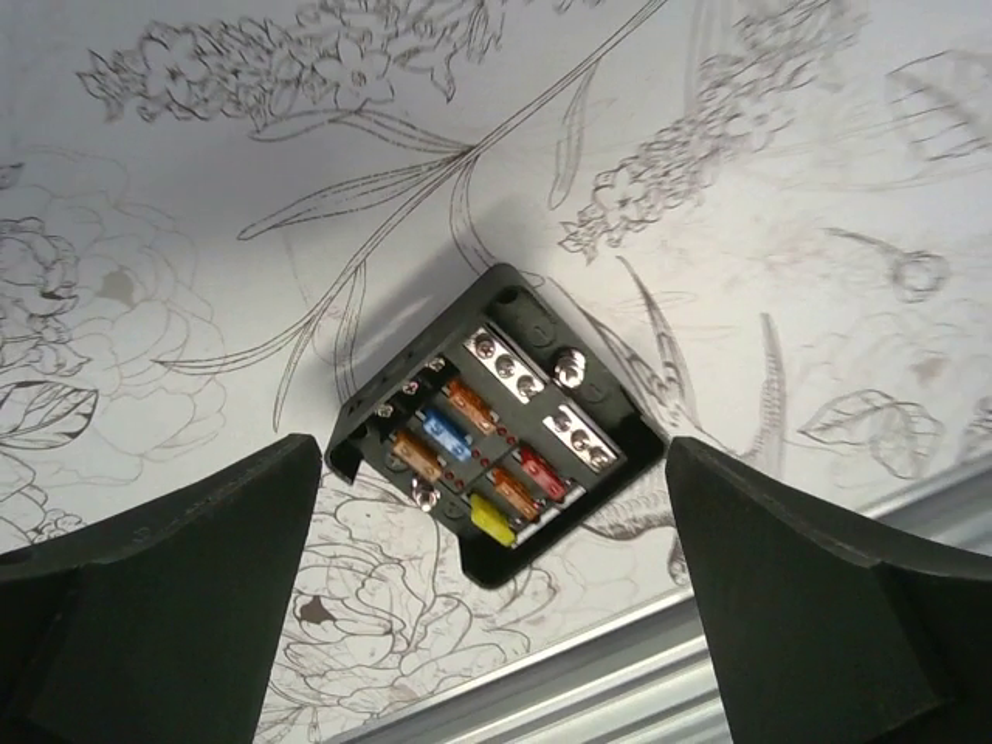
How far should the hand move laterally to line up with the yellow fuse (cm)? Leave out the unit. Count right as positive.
+0.3
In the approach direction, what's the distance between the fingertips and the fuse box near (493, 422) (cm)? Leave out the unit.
3.5
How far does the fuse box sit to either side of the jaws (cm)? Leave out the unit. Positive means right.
+0.5
